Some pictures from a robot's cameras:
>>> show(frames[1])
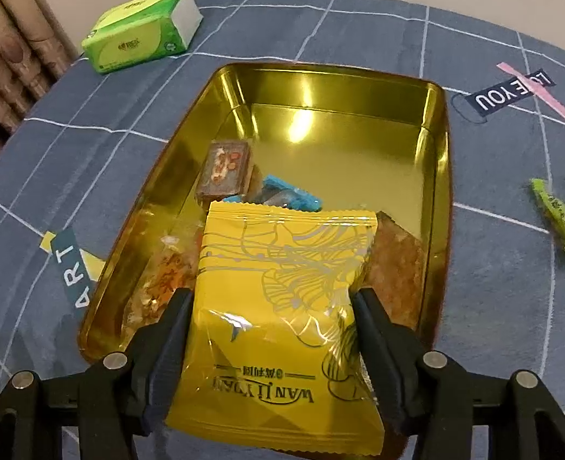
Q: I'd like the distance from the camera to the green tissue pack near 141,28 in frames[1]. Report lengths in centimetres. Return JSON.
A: {"answer_cm": 30.7}
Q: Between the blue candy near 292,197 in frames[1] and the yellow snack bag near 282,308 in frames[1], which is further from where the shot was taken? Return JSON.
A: {"answer": "blue candy"}
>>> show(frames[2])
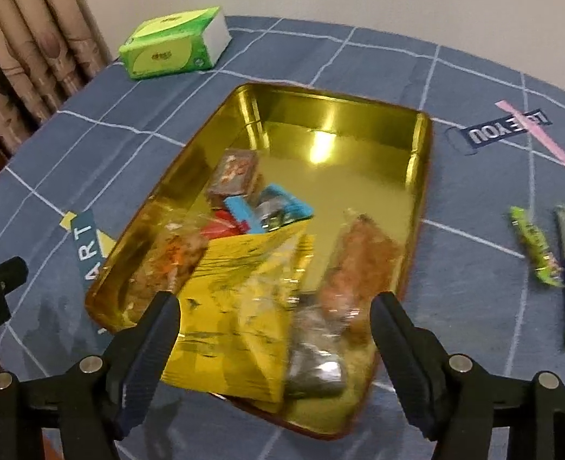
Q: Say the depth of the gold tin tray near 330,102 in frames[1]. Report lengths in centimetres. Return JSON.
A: {"answer_cm": 25.2}
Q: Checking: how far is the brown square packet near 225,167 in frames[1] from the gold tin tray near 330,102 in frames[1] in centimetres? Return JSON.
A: {"answer_cm": 10.2}
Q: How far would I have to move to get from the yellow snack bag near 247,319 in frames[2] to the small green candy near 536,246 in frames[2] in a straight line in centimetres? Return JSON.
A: {"answer_cm": 21.5}
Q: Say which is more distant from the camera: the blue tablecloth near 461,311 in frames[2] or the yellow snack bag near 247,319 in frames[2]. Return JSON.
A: {"answer": "blue tablecloth"}
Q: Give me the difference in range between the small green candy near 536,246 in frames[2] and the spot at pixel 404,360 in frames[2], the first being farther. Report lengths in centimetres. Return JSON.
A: {"answer_cm": 11.6}
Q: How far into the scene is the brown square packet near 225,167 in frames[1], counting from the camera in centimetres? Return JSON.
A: {"answer_cm": 22.4}
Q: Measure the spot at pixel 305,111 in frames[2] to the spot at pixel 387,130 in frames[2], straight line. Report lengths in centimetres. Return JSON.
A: {"answer_cm": 7.5}
